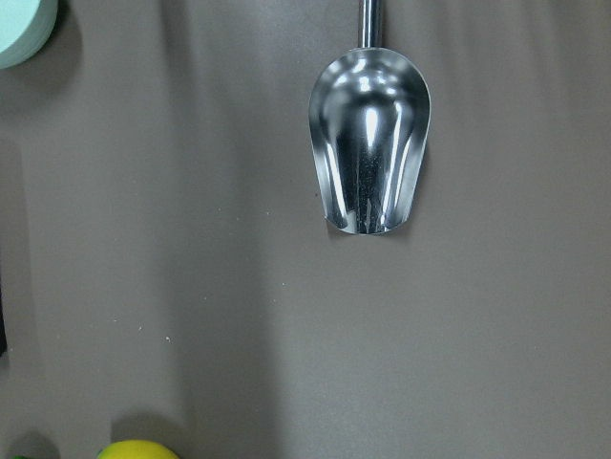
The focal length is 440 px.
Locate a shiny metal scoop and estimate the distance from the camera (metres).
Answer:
(370, 154), 0.357 metres

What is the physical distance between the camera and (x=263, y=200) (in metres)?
0.39

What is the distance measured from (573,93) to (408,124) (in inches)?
6.01

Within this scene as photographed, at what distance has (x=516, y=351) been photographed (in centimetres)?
37.2

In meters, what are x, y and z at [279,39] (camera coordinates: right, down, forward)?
(-0.025, -0.169, 0.396)

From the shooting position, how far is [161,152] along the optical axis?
15.74 inches

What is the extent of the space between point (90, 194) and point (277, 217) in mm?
173

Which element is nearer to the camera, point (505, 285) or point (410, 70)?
point (410, 70)

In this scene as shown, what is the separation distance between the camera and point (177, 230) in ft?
1.30

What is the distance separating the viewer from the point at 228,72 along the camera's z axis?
0.40m

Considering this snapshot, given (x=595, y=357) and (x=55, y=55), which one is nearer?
(x=595, y=357)

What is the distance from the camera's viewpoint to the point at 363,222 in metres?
0.37

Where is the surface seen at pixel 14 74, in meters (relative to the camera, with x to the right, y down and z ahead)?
(-0.274, -0.145, 0.413)

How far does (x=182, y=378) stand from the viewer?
39.1 centimetres

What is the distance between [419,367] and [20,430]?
363 mm

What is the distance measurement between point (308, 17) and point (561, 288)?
321mm

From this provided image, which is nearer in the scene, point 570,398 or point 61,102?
point 570,398

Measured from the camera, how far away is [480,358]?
37.4 cm
